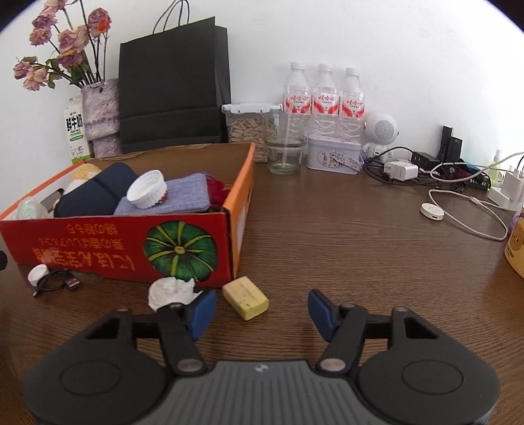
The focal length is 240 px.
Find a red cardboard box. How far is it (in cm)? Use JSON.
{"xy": [82, 248], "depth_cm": 17.6}
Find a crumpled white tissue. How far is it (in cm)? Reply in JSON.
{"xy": [170, 291], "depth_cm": 16.4}
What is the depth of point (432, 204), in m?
0.323
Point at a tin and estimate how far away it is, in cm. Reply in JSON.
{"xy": [334, 154], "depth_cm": 43.6}
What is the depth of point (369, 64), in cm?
43.0
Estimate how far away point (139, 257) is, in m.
0.177
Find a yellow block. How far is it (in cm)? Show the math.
Position in the image: (246, 297)
Opposite edges: (233, 308), (257, 287)
Size in the image = √((257 - 233)² + (308 - 287)²) = 32 px
Actual size ≈ 2.4 cm
Distance = focal length × actual size / size in the image = 240 × 2.4 / 32 = 18.0 cm
